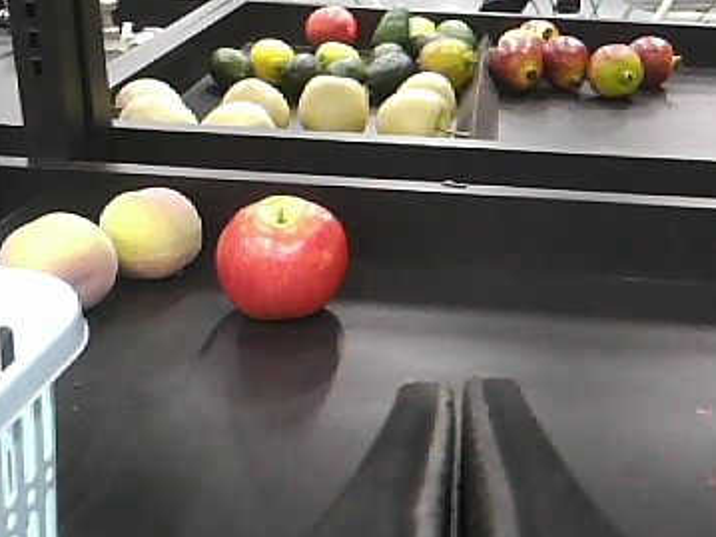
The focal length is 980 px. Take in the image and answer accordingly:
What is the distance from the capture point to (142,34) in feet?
4.98

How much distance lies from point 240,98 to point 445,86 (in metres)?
0.24

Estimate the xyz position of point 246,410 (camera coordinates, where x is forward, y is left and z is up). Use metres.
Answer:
(0.656, 0.072, -0.091)

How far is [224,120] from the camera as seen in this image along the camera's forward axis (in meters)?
1.03

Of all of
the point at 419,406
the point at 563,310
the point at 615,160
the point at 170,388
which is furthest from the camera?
the point at 615,160

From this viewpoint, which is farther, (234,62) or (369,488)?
(234,62)

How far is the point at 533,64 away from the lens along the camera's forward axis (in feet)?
4.43

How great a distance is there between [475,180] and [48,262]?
0.40 m

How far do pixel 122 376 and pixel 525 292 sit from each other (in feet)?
1.06

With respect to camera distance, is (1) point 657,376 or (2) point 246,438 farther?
(1) point 657,376

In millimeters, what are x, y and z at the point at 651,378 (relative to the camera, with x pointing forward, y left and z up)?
(685, -206, -78)

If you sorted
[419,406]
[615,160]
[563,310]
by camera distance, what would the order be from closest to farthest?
[419,406], [563,310], [615,160]

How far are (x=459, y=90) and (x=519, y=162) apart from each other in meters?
0.46

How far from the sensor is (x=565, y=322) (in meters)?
0.77

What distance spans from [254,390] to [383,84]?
722 millimetres

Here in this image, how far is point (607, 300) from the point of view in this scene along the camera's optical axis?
80.0cm

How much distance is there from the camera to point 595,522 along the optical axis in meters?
0.08

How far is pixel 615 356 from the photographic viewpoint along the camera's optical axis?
716mm

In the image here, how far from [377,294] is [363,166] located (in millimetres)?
184

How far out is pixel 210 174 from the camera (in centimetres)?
86.9

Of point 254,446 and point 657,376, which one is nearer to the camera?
point 254,446

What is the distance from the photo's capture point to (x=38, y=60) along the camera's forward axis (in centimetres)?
87.2

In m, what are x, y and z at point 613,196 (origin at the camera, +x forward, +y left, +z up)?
(0.824, -0.217, 0.061)
